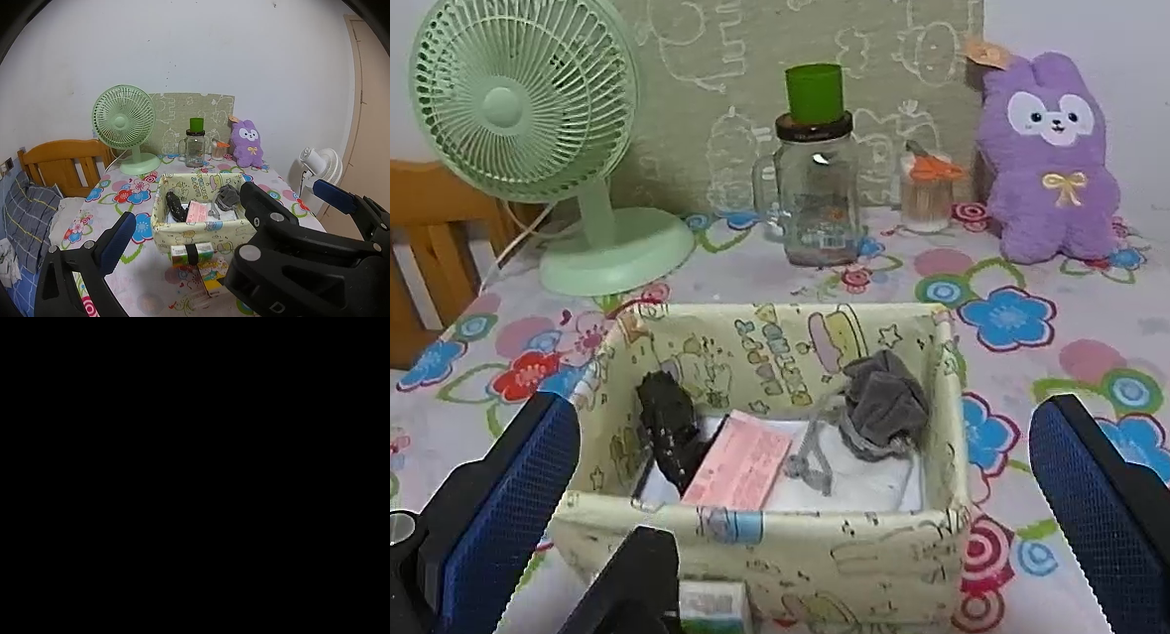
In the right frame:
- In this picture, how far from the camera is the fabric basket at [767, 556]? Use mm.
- 251mm
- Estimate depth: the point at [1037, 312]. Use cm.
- 49cm
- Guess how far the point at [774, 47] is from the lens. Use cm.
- 62cm
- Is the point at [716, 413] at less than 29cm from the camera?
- no
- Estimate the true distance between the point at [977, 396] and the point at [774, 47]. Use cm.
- 43cm
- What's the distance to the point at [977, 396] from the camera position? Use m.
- 0.42m
